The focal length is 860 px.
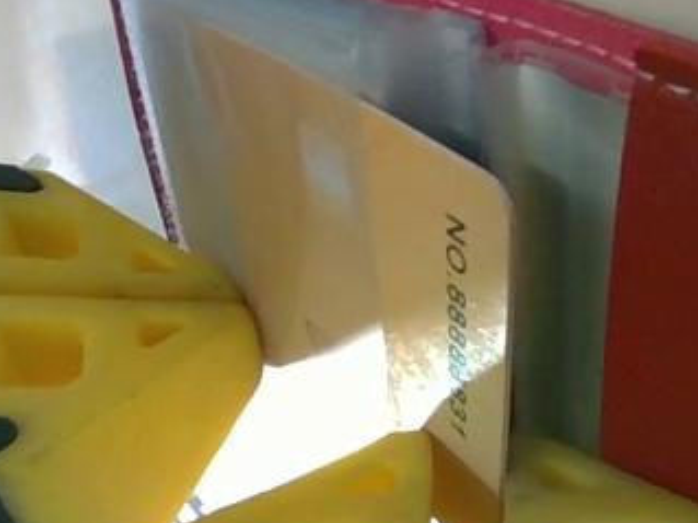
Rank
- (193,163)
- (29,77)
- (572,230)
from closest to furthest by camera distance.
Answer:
(572,230)
(193,163)
(29,77)

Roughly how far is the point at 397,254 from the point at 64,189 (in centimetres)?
6.6

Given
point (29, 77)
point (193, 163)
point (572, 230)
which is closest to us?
point (572, 230)

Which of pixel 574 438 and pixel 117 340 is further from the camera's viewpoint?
pixel 117 340

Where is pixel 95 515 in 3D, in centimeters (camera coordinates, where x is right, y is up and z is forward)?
(-2.9, -2.9, 10.7)

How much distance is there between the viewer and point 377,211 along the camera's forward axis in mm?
86

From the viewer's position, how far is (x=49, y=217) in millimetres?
127

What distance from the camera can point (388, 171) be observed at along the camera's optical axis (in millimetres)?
81

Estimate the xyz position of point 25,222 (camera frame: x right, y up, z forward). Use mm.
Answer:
(-45, 6, 126)

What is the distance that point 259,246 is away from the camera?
0.380 ft

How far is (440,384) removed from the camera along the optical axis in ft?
0.29

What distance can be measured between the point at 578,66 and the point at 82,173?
0.19 m

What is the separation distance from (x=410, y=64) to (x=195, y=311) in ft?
0.17

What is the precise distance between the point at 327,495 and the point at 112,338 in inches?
1.69

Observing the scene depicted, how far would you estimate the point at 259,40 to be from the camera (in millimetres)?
93

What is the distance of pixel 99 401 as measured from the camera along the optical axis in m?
0.10

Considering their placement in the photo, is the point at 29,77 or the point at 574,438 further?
the point at 29,77

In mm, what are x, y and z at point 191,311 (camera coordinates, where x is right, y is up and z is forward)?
(-20, -6, 118)

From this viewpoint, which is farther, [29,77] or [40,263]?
[29,77]

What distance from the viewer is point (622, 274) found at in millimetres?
68

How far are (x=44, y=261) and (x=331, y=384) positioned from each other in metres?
0.04

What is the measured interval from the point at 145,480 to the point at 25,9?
0.481ft

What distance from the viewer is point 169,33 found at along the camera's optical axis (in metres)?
0.11
